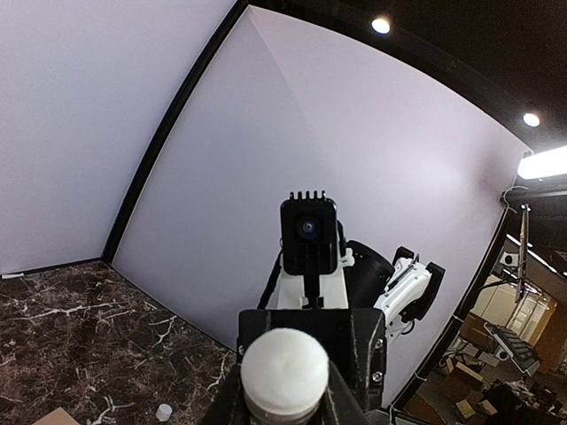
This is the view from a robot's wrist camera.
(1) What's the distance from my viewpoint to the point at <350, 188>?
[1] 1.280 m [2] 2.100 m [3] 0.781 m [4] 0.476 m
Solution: 3
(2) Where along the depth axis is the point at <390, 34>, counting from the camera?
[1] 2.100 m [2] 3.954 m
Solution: 1
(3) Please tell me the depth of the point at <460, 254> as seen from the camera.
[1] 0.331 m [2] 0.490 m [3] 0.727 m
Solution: 3
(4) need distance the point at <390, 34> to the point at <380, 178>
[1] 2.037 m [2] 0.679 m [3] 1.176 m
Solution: 1
